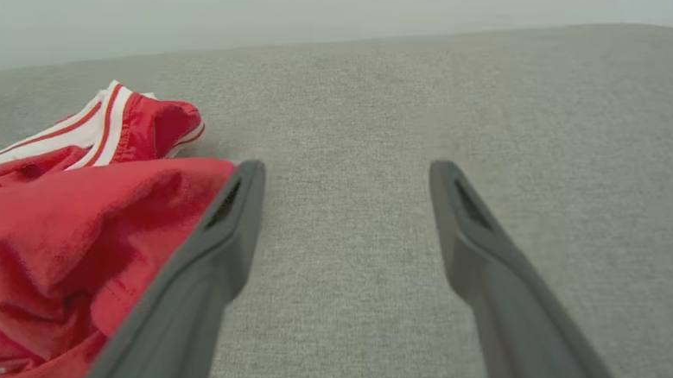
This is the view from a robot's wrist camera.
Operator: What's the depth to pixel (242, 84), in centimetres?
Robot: 37.6
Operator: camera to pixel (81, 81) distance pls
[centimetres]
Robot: 41.8
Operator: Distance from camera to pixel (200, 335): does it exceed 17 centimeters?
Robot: No
